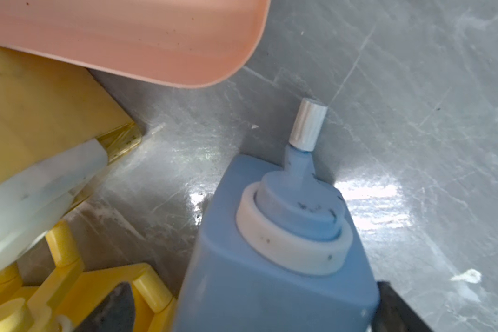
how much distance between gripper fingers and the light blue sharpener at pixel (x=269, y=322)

1.4 cm

